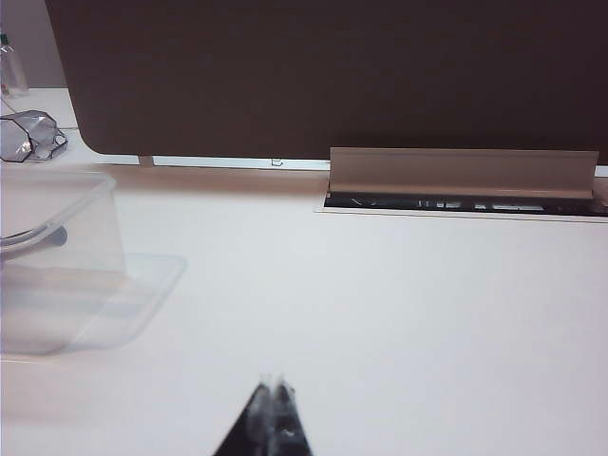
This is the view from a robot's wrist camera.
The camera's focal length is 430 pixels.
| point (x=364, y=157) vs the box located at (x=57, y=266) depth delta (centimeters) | 27.4 |
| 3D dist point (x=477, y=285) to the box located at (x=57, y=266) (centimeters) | 36.8 |
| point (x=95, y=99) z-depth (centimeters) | 66.6 |
